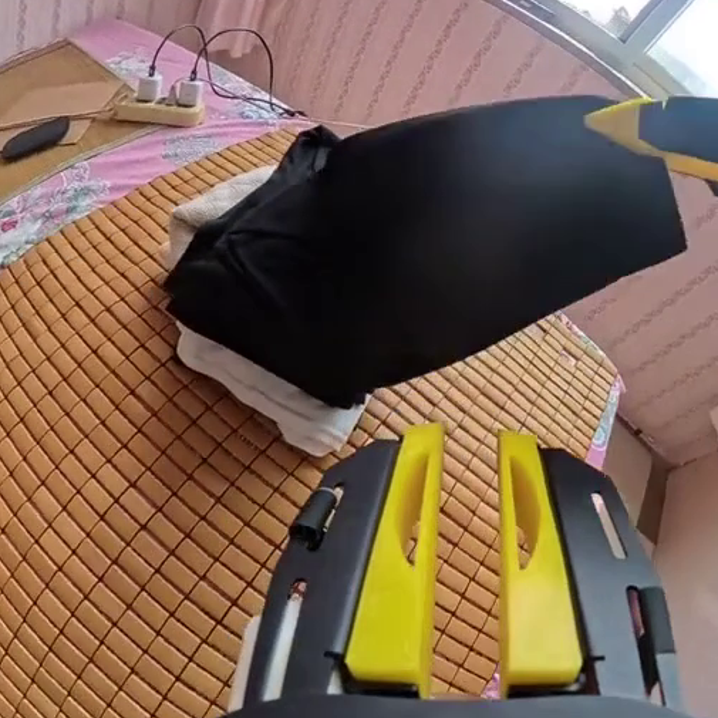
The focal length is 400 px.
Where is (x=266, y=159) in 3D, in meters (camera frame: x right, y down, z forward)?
(-0.185, -0.365, 0.709)

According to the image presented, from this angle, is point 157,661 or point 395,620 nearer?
point 395,620

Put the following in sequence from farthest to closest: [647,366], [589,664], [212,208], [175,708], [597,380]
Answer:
[647,366]
[597,380]
[212,208]
[175,708]
[589,664]

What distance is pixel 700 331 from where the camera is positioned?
0.87m

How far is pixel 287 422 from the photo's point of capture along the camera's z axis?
0.45m

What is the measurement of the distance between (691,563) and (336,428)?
125.1 centimetres

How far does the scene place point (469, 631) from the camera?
382mm

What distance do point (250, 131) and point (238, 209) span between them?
0.44 m

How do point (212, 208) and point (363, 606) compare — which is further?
point (212, 208)

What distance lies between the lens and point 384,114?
1.23 meters

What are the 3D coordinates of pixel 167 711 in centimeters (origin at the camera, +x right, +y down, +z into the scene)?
(-21.7, 31.6, 27.5)

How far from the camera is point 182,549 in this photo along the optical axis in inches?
14.54

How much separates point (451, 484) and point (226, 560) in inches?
11.13

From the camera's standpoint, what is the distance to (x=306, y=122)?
814 mm

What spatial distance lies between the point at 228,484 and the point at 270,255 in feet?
0.78

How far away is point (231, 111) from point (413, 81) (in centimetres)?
62.2

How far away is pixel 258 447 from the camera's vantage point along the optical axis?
44.8 centimetres

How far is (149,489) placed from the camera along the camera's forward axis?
0.39 meters

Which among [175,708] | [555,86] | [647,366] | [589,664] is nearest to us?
[589,664]

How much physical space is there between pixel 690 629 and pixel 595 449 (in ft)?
2.60

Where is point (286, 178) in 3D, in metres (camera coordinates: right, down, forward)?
(-0.091, -0.206, 0.448)

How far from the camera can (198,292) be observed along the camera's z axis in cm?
39.4

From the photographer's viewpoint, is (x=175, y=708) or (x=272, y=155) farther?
(x=272, y=155)
